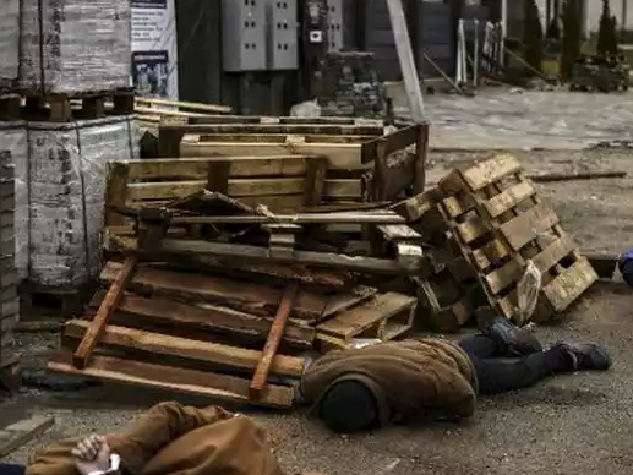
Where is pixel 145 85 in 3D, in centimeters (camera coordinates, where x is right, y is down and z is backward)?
(-197, -176, -1564)

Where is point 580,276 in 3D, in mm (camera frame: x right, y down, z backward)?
(1777, 262, -8956)

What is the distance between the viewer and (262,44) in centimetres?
1734

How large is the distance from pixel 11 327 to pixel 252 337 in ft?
3.80

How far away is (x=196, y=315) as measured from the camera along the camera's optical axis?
22.5 feet

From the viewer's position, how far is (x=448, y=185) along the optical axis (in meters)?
8.07

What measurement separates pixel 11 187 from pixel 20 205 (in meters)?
1.62

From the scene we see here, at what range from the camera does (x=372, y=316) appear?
699 cm

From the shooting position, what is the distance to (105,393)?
267 inches

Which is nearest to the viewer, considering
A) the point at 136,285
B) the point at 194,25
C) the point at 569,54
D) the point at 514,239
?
the point at 136,285

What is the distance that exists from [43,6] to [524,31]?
28.6 m

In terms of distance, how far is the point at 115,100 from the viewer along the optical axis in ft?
28.9

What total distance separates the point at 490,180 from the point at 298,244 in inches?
67.9

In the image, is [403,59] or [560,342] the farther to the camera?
[403,59]

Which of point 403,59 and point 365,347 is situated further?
point 403,59

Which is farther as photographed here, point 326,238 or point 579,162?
point 579,162

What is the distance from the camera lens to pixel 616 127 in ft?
75.2

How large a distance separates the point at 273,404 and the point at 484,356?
3.95ft

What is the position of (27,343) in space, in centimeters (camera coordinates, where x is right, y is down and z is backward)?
(-161, 59, -770)

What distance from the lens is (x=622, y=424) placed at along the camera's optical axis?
20.3 ft

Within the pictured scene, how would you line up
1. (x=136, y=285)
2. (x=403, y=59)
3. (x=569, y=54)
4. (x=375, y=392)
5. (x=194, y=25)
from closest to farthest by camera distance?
1. (x=375, y=392)
2. (x=136, y=285)
3. (x=403, y=59)
4. (x=194, y=25)
5. (x=569, y=54)

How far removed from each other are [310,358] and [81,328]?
1.16 m

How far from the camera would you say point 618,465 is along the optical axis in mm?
5605
